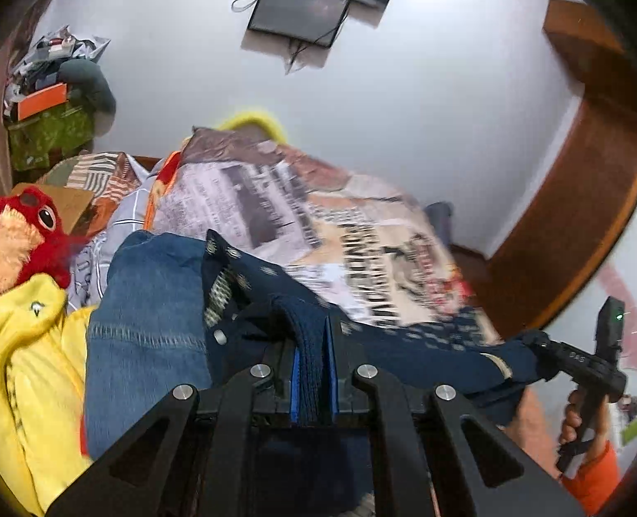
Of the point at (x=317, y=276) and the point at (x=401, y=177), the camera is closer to the point at (x=317, y=276).
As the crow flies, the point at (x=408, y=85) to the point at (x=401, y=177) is 57.3 cm.
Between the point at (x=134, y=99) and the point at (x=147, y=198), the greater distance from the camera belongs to the point at (x=134, y=99).
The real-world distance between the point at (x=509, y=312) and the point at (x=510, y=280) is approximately 27.5 cm.
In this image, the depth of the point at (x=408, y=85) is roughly 105.6 cm.
